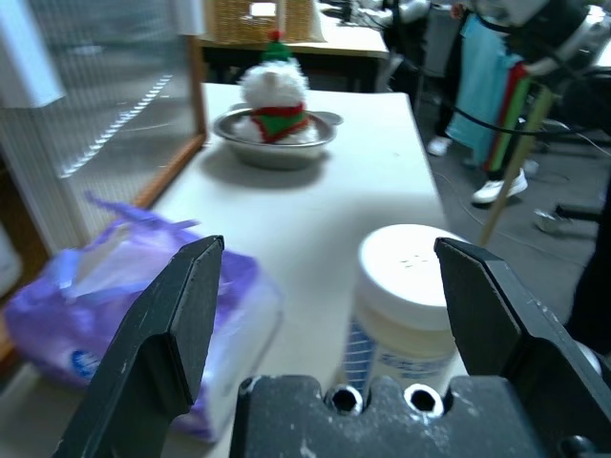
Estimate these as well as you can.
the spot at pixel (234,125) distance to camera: 48.8 centimetres.
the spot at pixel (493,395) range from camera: 6.1 centimetres.
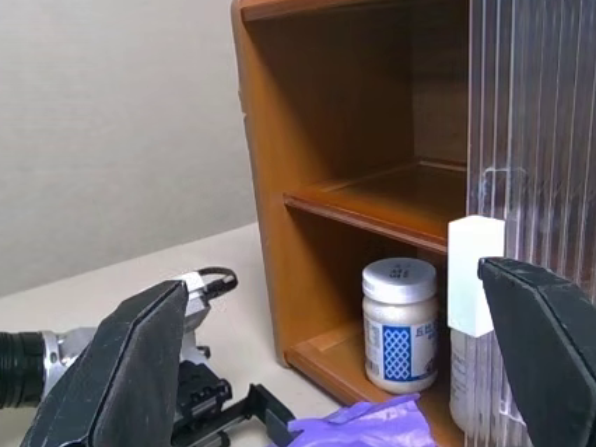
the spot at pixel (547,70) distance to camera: 22.7 centimetres.
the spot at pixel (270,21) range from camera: 37.8 centimetres.
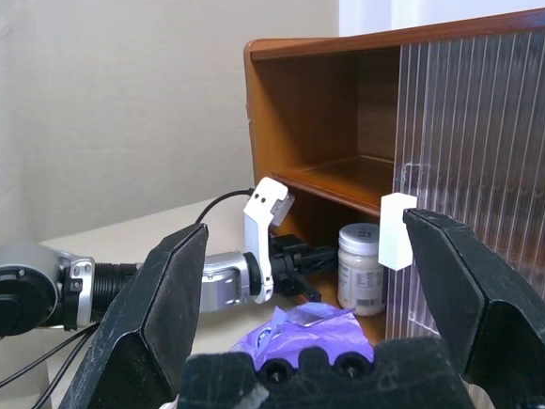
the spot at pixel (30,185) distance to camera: 62.5 centimetres.
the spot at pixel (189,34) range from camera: 69.3 centimetres.
